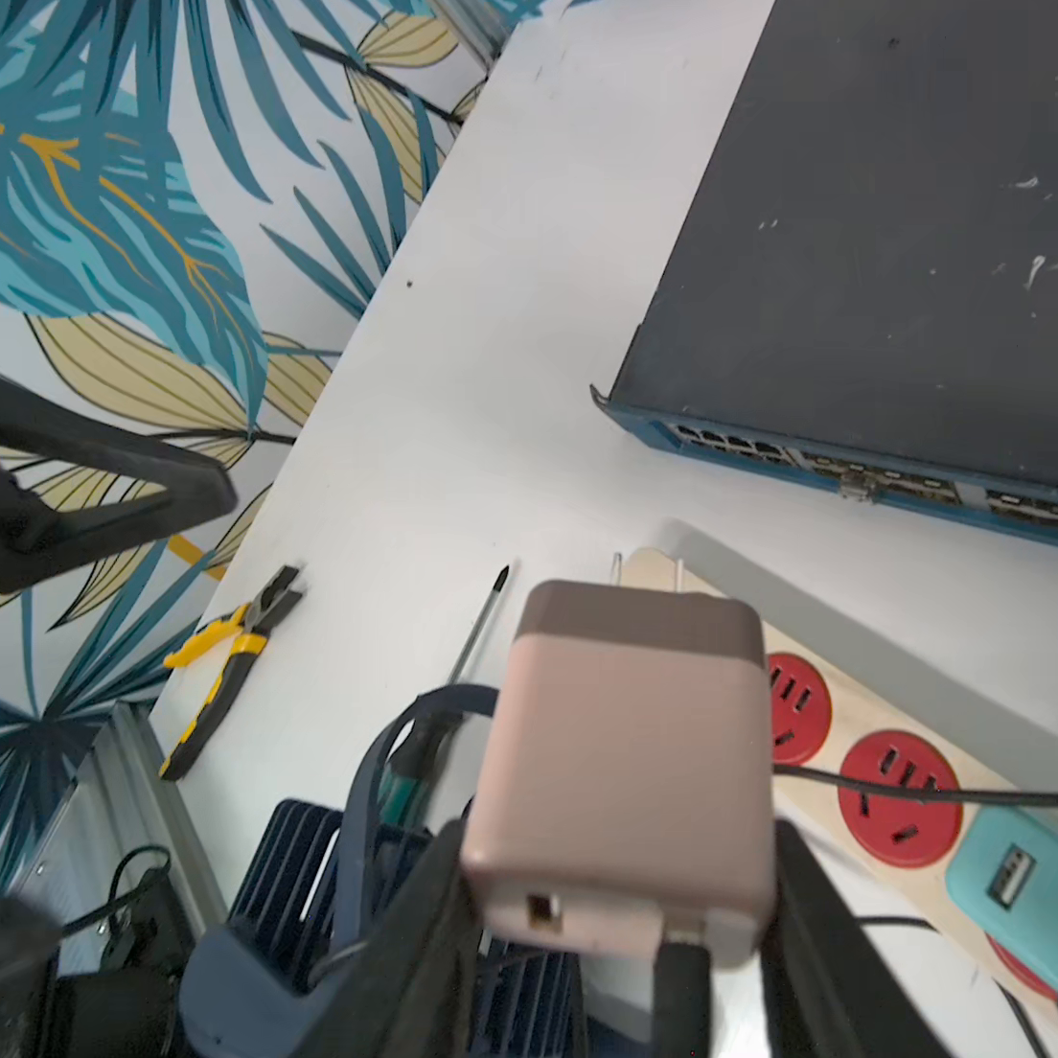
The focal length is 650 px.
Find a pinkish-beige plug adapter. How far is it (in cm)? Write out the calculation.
Location: (620, 838)
Endpoints: (484, 758), (771, 786)
Size in pixels = √((771 − 484)² + (786 − 758)²) = 288 px
True size ≈ 3.9 cm
Distance from the camera = focal length × true size / size in pixels = 650 × 3.9 / 288 = 8.8 cm
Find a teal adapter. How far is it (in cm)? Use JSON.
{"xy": [1028, 882], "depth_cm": 14.3}
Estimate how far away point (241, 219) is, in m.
0.59
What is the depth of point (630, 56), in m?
0.51
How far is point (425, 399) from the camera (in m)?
0.50
